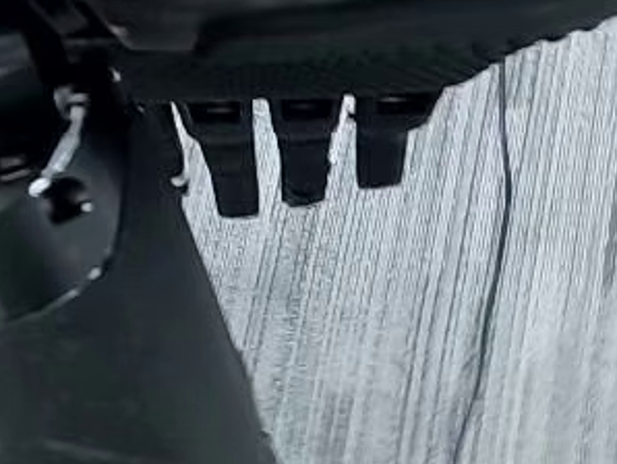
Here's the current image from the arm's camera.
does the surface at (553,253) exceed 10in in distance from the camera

Yes

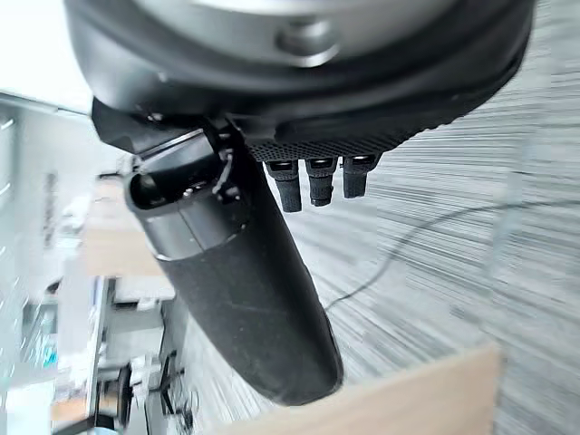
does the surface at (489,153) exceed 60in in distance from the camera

No

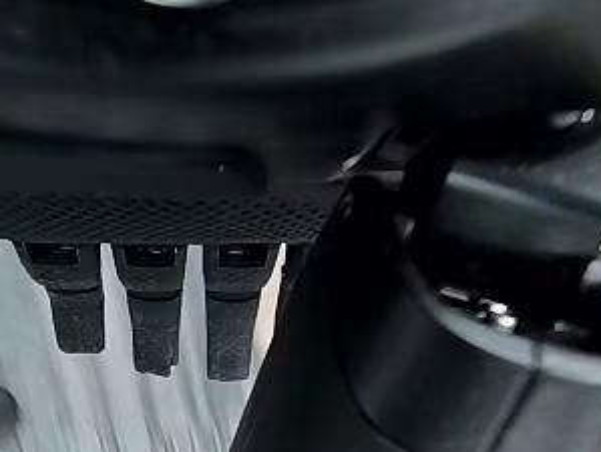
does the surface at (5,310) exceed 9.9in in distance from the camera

Yes

